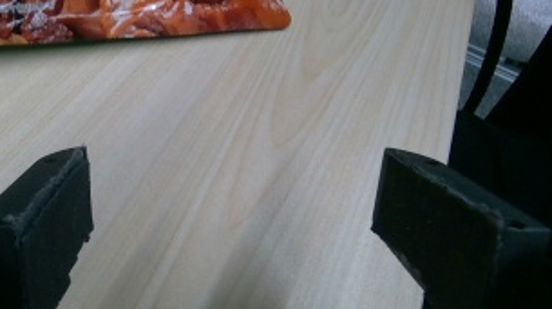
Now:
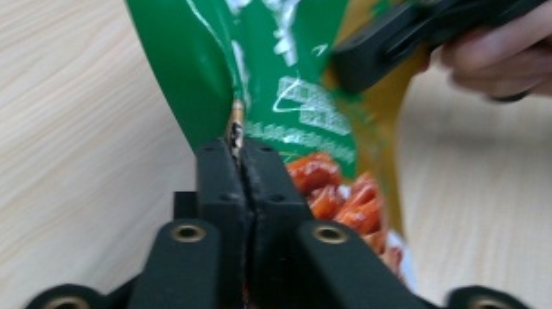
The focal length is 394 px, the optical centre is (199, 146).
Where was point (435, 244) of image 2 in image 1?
out of view
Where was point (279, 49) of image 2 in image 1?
out of view
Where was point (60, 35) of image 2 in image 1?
out of view
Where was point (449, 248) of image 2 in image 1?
out of view
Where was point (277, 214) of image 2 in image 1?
on the gripper
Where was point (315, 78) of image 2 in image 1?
out of view
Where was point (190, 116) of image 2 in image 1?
out of view
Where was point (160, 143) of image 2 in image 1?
out of view
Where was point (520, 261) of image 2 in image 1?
out of view
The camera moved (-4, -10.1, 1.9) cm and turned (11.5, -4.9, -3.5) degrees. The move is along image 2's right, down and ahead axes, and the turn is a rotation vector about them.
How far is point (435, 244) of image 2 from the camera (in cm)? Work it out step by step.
Match in image 1: out of view, so can't triangulate
Estimated depth ≈ 21.4 cm
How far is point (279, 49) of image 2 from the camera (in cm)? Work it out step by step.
Match in image 1: out of view, so can't triangulate
Estimated depth ≈ 14.3 cm
